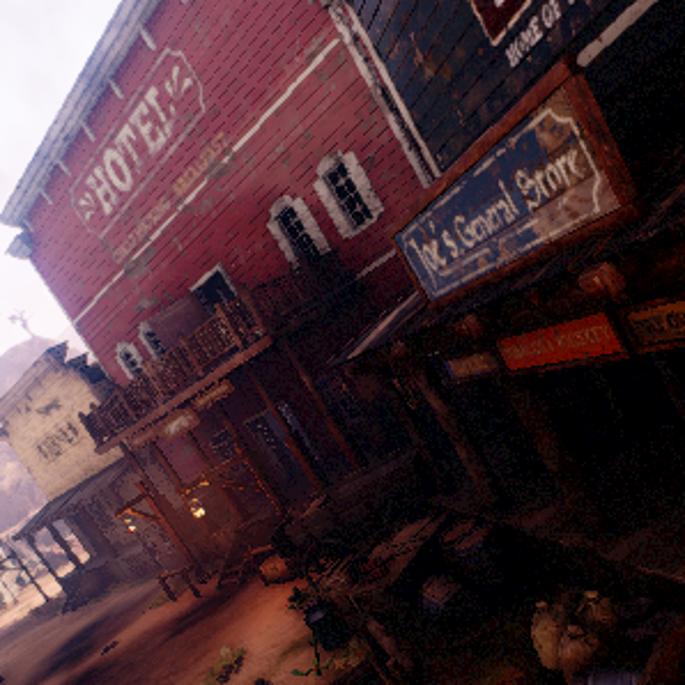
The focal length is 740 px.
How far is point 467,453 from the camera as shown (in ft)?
30.8

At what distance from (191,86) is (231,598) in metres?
12.2

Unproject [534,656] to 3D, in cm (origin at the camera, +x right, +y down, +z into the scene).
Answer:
(212, 348, 751)

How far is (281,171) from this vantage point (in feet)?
60.1

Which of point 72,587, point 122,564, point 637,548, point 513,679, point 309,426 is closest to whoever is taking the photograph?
point 637,548

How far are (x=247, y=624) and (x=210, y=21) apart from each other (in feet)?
42.9

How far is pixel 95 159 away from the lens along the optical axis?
22.8 m

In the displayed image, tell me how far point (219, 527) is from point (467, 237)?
17.9m

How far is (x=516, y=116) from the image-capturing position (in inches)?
180

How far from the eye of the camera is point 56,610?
108 feet

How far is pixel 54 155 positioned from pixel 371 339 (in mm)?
16783

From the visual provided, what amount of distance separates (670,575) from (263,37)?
1481cm

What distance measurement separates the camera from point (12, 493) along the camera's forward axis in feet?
228

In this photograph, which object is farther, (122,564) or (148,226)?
(122,564)

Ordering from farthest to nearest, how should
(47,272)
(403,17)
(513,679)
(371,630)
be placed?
(47,272) → (403,17) → (371,630) → (513,679)

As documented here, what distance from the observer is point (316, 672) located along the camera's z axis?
32.4ft

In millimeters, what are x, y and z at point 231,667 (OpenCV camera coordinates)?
(-1993, 5841, 12594)

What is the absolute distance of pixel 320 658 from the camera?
1085cm

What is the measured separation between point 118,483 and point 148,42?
57.3 feet

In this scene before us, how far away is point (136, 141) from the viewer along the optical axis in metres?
21.3

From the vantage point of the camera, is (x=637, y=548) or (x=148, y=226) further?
(x=148, y=226)

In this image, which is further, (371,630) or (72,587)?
(72,587)

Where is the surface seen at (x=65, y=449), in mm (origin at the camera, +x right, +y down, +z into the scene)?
(-11561, 4804, 32203)
